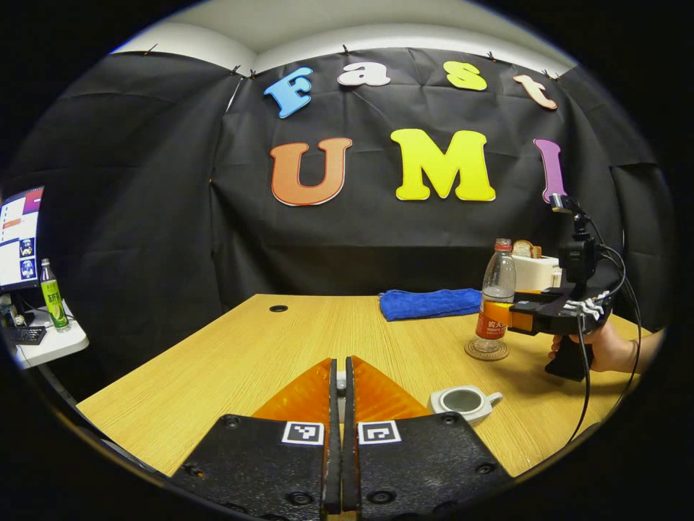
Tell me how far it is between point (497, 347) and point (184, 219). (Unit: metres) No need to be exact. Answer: 0.87 m
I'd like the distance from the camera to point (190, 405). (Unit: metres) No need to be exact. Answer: 0.16 m
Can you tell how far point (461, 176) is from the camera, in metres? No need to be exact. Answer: 0.60 m
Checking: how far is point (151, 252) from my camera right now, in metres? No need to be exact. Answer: 0.47 m
